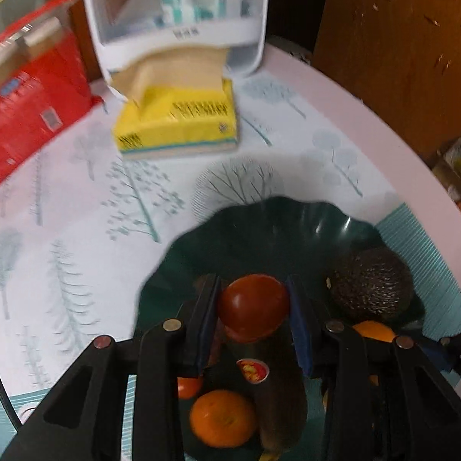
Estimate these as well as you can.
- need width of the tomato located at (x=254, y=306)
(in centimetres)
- Roughly 3.2 cm.
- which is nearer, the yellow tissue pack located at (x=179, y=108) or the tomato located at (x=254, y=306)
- Looks like the tomato.
